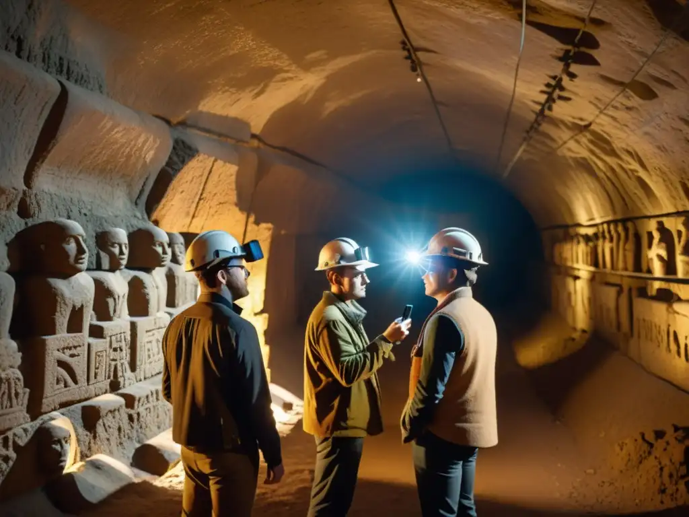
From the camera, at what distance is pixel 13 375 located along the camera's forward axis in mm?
3586

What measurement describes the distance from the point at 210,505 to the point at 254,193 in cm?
469

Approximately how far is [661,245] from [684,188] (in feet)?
3.18

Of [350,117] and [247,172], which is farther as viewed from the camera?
[350,117]

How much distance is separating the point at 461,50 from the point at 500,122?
2.77 meters

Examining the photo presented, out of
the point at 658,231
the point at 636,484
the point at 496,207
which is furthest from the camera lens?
the point at 496,207

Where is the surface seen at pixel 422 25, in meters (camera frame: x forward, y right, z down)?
(4.75, 0.62, -1.84)

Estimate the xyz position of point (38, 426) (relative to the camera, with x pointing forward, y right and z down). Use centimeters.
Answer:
(377, -192, 105)

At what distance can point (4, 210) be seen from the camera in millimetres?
3674

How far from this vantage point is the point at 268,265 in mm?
8125

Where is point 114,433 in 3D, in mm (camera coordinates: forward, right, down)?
(4535, -1735, 1323)

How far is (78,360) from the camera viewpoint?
13.6 feet

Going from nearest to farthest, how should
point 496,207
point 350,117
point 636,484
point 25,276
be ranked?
point 25,276
point 636,484
point 350,117
point 496,207

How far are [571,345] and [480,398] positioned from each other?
6975mm

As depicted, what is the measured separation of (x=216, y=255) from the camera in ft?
9.82

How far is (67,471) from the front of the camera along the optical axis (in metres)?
4.03

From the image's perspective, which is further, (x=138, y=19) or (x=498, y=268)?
(x=498, y=268)

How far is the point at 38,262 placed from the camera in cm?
384

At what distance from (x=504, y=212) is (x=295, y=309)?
26.5ft

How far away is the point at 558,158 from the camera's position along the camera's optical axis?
301 inches

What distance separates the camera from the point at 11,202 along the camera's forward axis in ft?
12.2

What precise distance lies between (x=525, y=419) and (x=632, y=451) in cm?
191

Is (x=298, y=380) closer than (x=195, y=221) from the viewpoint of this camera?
No
